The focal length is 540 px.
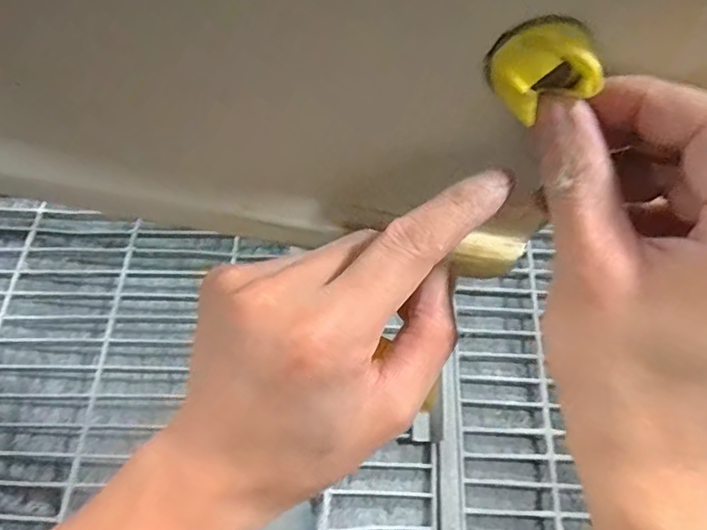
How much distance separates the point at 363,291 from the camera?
161 millimetres

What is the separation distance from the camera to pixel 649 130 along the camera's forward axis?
157mm

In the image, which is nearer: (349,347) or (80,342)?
(349,347)

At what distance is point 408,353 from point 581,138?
0.290ft

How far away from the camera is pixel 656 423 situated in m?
0.15

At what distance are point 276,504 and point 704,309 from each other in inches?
5.83

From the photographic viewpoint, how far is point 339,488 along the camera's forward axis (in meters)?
0.79

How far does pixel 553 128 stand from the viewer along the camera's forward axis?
17.1 centimetres

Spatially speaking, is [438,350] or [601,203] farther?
[438,350]

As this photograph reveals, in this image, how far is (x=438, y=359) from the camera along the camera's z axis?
192 mm

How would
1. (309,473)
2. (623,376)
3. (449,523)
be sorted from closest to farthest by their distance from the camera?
(623,376)
(309,473)
(449,523)

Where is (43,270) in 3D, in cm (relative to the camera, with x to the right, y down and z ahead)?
(-55.9, 1.1, 99.1)

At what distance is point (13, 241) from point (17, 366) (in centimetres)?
24.6

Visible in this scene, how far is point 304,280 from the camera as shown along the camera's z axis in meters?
0.17

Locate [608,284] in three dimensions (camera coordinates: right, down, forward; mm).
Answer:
(73, 6, 156)

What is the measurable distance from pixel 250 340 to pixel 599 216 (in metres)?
0.11

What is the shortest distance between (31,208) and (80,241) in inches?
4.11

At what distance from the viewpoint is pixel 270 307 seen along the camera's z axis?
0.528 ft

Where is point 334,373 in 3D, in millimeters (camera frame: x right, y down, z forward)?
(-6, 33, 161)

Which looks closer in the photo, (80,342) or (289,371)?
(289,371)

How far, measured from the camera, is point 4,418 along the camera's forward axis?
888 mm

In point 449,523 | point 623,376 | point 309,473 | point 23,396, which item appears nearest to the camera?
point 623,376
